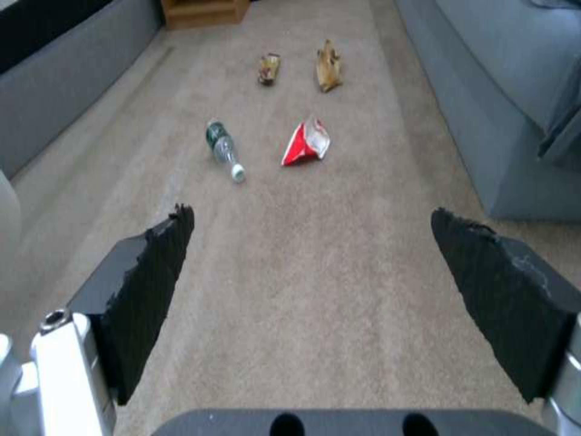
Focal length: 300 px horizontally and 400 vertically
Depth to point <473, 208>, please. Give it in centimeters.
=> I'd say 61.8 centimeters.
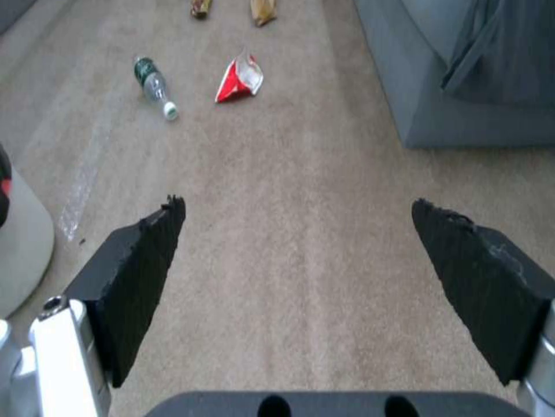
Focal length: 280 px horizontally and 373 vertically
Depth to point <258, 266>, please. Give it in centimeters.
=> I'd say 49.6 centimeters.
